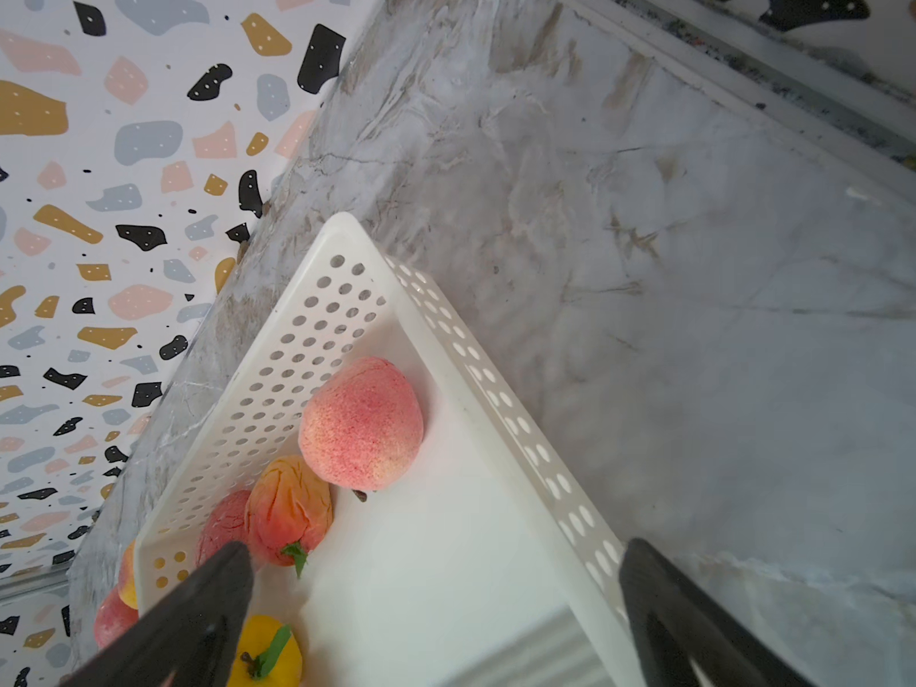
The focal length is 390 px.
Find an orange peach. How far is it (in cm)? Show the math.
Pixel: (362, 430)
Opposite edges: (323, 387), (406, 470)
Apparent size = sqrt((406 - 323)**2 + (470 - 387)**2) = 117 px
Physical size ~ 6.4 cm
Distance = focal length * physical size / apparent size = 390 * 6.4 / 117 = 21.3 cm
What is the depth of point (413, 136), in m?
0.288
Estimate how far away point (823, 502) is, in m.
0.140
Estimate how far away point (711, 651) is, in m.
0.066
